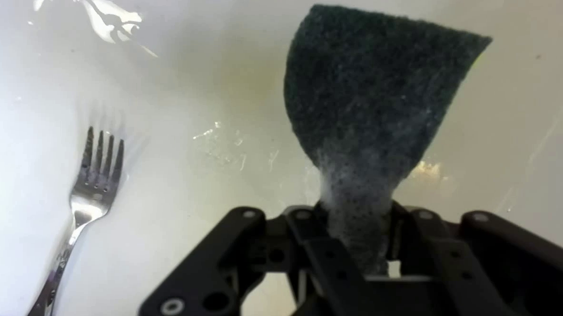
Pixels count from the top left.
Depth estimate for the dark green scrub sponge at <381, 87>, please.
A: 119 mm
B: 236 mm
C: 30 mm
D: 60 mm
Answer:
A
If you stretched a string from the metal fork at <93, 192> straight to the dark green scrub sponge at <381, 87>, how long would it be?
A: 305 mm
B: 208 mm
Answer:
B
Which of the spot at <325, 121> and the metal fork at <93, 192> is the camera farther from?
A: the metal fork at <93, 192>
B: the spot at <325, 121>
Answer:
A
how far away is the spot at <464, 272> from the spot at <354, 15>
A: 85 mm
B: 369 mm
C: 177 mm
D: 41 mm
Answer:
A
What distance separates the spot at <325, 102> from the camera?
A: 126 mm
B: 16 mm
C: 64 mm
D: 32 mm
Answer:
A
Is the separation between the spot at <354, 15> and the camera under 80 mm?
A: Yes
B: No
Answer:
B
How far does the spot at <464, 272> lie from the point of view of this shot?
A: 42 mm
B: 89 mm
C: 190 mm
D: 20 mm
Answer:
B
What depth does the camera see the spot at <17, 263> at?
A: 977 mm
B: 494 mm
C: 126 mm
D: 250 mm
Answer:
D
